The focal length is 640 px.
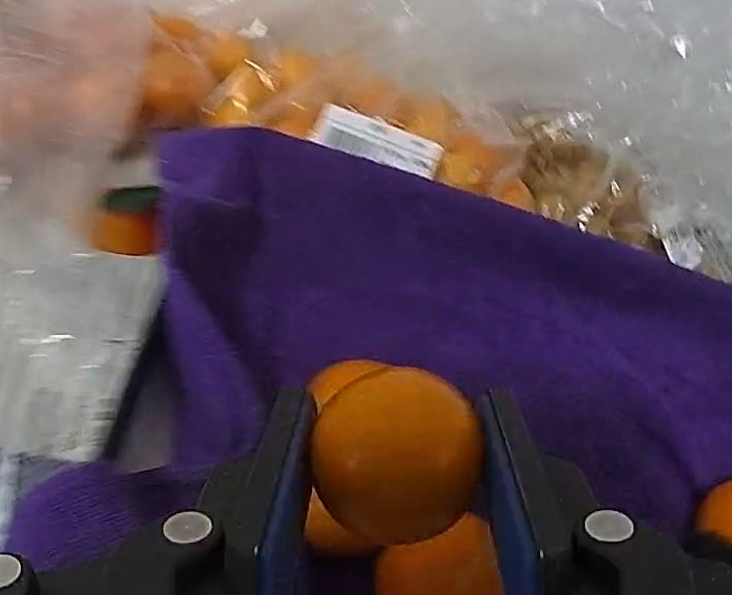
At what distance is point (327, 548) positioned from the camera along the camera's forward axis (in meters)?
0.173

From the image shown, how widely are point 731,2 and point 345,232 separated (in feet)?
1.010

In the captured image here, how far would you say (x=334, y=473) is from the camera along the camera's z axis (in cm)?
10.1

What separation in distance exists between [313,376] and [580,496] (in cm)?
14.6

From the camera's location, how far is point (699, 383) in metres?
0.282

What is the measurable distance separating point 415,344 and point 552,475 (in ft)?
0.517

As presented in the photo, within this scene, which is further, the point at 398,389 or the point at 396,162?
the point at 396,162

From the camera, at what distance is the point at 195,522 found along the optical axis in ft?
0.260

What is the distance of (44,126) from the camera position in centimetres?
20.4

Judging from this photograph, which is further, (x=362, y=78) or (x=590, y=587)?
(x=362, y=78)

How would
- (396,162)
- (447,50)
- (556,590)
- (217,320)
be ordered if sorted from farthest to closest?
(447,50) > (396,162) > (217,320) > (556,590)

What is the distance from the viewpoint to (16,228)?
193 millimetres

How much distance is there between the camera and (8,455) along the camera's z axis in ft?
0.548

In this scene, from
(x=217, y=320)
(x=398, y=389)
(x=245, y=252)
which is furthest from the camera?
(x=245, y=252)

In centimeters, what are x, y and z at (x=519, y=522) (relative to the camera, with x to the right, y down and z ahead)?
(2.0, 3.0, 7.9)

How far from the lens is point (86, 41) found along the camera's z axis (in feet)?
0.773

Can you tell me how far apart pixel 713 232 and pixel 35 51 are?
0.348 metres

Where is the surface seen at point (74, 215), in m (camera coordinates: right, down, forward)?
(-0.099, -0.026, 0.199)

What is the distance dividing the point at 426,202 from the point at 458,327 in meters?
0.053

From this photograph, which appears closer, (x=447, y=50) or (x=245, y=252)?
(x=245, y=252)

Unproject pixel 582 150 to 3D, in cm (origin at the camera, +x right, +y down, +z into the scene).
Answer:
(11.6, -7.8, 32.4)

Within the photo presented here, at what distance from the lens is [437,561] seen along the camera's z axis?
154 millimetres

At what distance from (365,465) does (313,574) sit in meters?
0.092
